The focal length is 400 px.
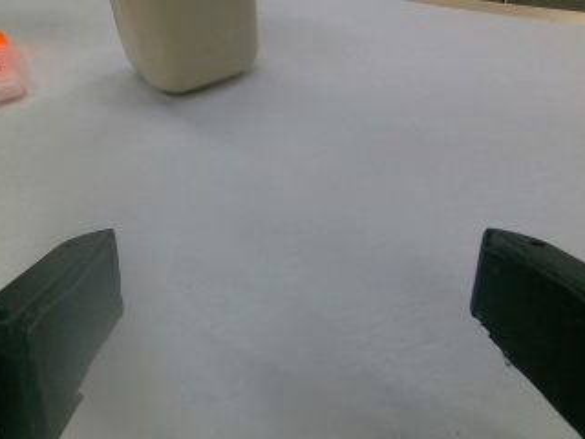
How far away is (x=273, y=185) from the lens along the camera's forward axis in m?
0.195

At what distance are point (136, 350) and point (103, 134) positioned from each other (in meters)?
0.148

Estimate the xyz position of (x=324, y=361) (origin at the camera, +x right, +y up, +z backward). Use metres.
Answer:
(0.010, -0.047, -0.133)

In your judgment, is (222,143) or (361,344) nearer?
(361,344)

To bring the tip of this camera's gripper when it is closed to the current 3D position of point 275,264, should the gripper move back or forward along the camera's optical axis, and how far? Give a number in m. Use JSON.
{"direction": "forward", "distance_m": 0.048}

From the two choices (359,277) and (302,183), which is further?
(302,183)

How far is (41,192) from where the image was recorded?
0.193 metres

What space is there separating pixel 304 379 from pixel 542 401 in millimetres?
71

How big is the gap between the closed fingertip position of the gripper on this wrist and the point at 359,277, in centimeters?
5.4

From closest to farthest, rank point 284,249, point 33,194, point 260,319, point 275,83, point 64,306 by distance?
point 64,306, point 260,319, point 284,249, point 33,194, point 275,83

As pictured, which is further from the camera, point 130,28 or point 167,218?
point 130,28

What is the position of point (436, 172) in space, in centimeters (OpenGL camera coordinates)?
(7.0, 2.3, -20.1)

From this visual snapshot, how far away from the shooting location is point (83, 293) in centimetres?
7.1

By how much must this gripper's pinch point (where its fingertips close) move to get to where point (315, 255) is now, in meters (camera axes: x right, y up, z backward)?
(0.009, -0.008, -0.051)

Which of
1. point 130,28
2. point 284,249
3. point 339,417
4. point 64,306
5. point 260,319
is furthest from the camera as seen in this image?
point 130,28

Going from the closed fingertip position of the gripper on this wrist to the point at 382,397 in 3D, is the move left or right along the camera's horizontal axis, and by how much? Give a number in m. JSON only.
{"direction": "right", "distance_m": 0.028}

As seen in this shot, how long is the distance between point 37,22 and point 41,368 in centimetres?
44.3

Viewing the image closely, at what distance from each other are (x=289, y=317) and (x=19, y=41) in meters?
0.374

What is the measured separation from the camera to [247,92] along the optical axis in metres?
0.262

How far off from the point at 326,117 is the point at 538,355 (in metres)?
0.183

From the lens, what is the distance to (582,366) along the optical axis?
71 mm

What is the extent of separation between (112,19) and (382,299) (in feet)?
1.239

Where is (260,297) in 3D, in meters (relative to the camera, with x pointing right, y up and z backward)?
(-0.012, -0.029, -0.150)

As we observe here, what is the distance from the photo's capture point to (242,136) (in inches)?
8.91

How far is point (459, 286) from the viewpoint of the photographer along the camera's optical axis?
15.4 cm

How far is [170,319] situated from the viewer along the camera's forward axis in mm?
143

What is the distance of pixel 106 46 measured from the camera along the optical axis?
0.325 meters
